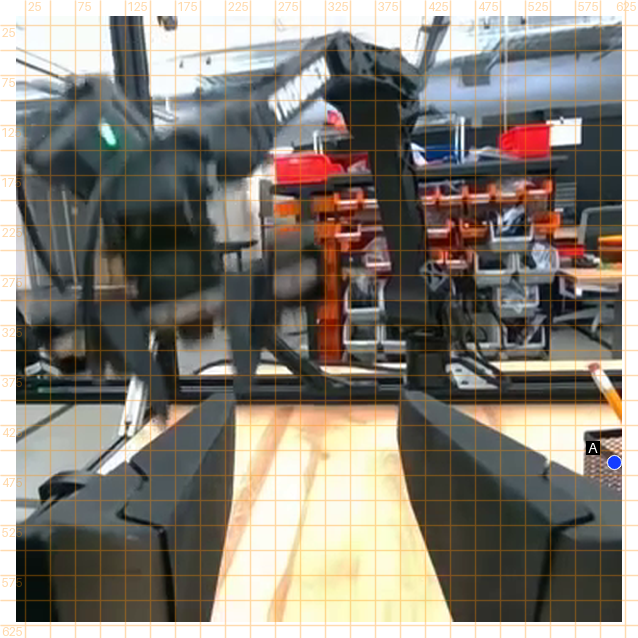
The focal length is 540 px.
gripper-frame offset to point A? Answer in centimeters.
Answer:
right by 19.6; down by 13.3; forward by 16.9
